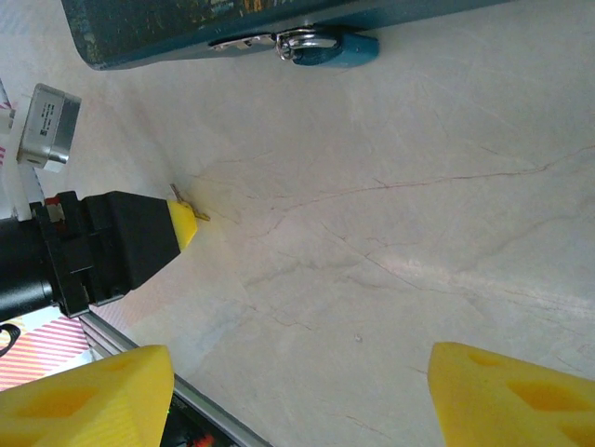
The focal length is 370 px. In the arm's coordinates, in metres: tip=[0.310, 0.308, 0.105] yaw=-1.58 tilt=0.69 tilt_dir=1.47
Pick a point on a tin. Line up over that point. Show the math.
Tin: pixel (185, 23)
Spot straight below the gripper: (433, 239)
Error right in the image ≈ -0.052 m
Error up in the image ≈ 0.082 m
Image right, in the arm's axes = (cos(yaw), sin(yaw)) = (cos(-1.58), sin(-1.58)) = (-0.009, -1.000)
Image up, in the arm's axes = (-sin(yaw), cos(yaw)) = (1.000, -0.009)
Move = error right × image right + error up × image up = -0.052 × (-0.009, -1.000) + 0.082 × (1.000, -0.009) = (0.082, 0.051) m
New position = tip + move = (0.310, 0.308) + (0.082, 0.051) = (0.392, 0.359) m
Distance to move = √(0.082² + 0.051²) = 0.097 m
Already lined up (within 0.02 m)? 0.097 ≥ 0.02, so no
